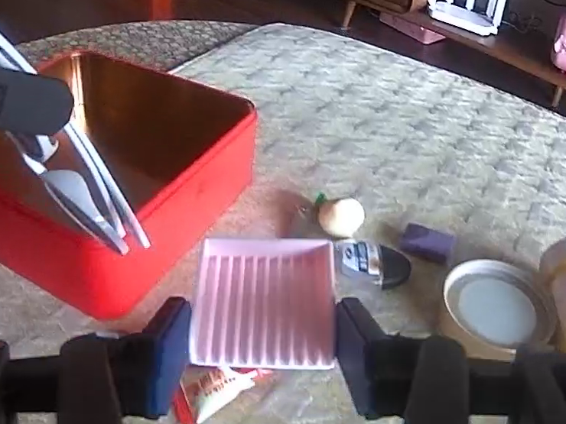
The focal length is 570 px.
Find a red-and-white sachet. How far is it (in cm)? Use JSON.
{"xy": [212, 389], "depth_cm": 27.4}
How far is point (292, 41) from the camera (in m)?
0.638
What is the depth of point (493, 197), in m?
0.452
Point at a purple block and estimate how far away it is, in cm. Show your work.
Position in the image: (427, 244)
Edge pixels: (399, 235), (452, 251)
Span in pixels = √((452 − 399)² + (251 − 235)²) = 55 px
True span ≈ 3.9 cm
Depth = focal length × true span ÷ span in pixels = 570 × 3.9 ÷ 55 = 40.4 cm
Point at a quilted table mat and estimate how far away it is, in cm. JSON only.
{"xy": [430, 131], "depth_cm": 52.8}
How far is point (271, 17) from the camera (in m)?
2.046
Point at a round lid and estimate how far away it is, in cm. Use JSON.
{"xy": [498, 305], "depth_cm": 32.8}
